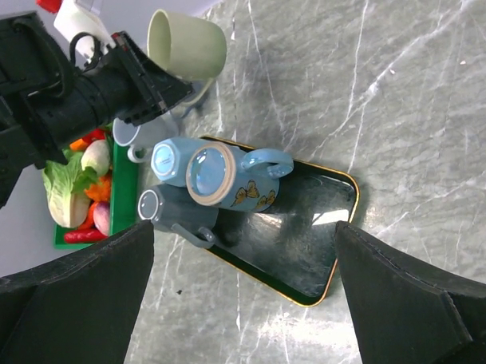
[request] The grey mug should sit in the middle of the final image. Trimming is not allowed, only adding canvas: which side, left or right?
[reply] Left.
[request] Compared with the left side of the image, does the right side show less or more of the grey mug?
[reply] Less.
